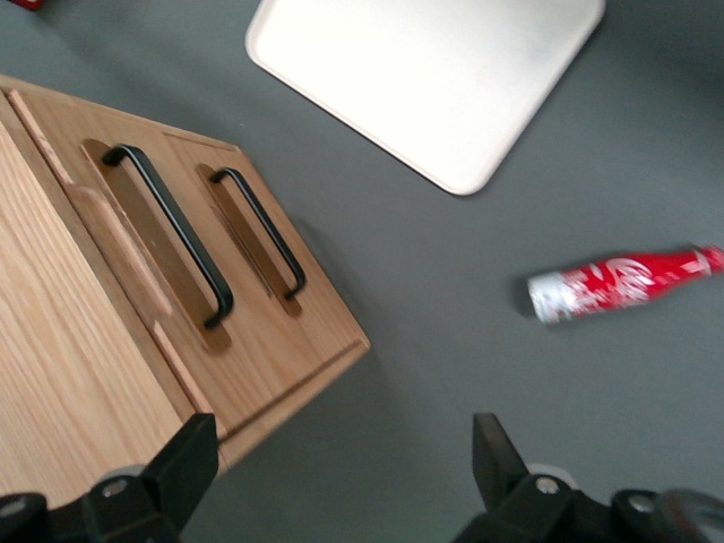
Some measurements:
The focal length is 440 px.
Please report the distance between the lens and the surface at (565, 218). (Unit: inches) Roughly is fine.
20 in
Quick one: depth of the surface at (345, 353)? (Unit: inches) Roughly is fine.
20 in
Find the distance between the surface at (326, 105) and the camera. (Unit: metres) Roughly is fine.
0.58 m
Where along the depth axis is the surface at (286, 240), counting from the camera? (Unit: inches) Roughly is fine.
22 in
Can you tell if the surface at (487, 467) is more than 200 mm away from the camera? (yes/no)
no
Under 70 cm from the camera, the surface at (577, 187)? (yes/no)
yes
